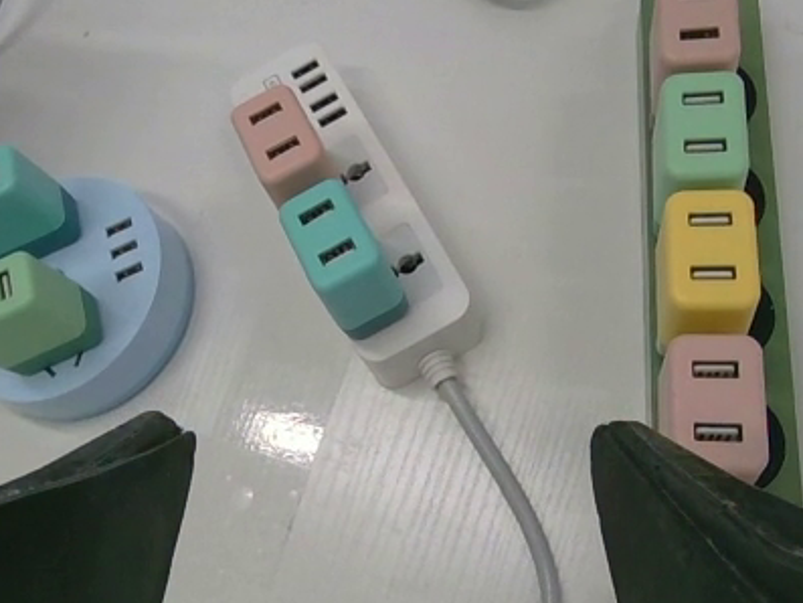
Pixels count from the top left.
(1) If the picture were gradually cropped from its left side, which of the teal plug located at column 336, row 247 or the round blue socket hub would survive longer?
Solution: the teal plug
(2) Compared with the round blue socket hub, does the yellow plug located at column 710, row 274 need the focus ring turned more toward minimum focus?
Solution: yes
(3) Would tapping the round blue socket hub from the left move it closer to the middle of the image?
Solution: yes
(4) Suppose the green plug located at column 17, row 314 leans over sideways onto the teal plug located at column 336, row 247. Which side of the green plug located at column 17, row 314 should be propped, left or right, camera's view?
Solution: right
(5) If this shot were displayed unmirrored, unlike a selfie preview, is the yellow plug located at column 710, row 274 on the right or left of the green plug located at column 17, row 314?
Solution: right
(6) If the camera moved only as far as the round blue socket hub is away, would it still fall short of the yellow plug located at column 710, row 274?
Solution: no
